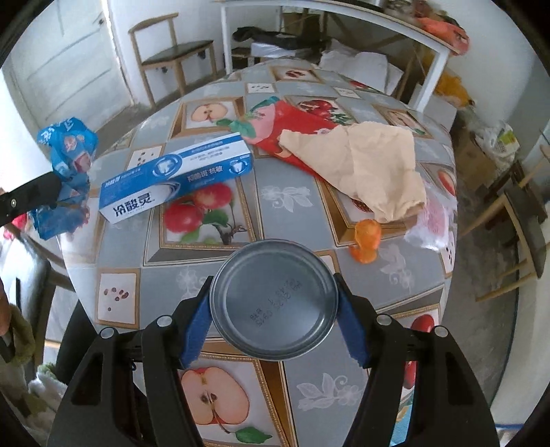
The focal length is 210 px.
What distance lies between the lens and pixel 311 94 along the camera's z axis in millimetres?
387

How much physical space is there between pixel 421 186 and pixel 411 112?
0.378 m

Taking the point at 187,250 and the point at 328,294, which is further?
the point at 187,250

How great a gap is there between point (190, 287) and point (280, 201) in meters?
0.135

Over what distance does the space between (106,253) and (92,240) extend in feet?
0.120

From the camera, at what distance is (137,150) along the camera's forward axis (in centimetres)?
28.3

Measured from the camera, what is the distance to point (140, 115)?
1177mm

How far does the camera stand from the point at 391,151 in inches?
9.24

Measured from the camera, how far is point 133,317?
16.7 cm

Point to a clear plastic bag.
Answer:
(435, 220)

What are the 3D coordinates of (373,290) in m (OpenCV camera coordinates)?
(0.102, 0.064, 0.190)

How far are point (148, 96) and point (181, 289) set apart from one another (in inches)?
59.91

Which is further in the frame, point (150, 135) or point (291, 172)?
point (150, 135)

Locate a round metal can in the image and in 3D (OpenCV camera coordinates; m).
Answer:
(273, 299), at (0.001, 0.035, 0.097)

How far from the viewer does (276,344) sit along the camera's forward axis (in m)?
0.091

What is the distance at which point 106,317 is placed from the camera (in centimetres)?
16.1

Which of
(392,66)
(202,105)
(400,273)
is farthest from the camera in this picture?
(392,66)

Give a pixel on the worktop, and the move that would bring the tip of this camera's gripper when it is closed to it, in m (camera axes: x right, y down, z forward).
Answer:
(282, 220), offset (0.010, -0.044, 0.099)

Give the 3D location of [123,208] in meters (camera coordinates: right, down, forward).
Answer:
(-0.179, -0.023, 0.208)

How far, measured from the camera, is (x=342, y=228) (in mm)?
226
